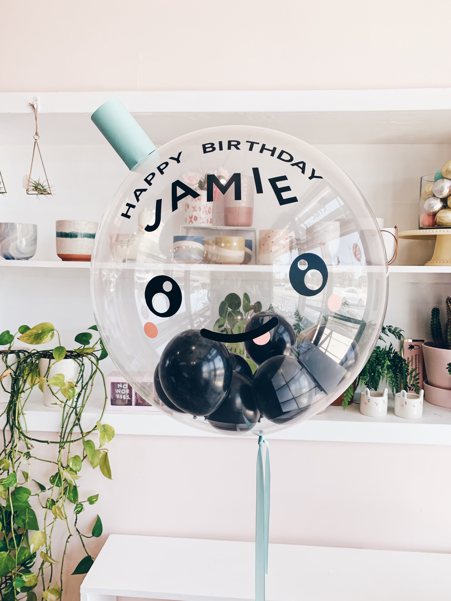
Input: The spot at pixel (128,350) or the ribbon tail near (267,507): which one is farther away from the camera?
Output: The ribbon tail near (267,507), by depth.
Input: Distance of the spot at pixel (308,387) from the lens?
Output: It's 70.6 centimeters away.
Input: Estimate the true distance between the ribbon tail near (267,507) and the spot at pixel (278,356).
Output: I get 31.0 centimeters.
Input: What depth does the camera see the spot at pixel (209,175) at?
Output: About 69.9 centimeters from the camera.
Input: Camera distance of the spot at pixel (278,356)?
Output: Around 68.5 centimeters.
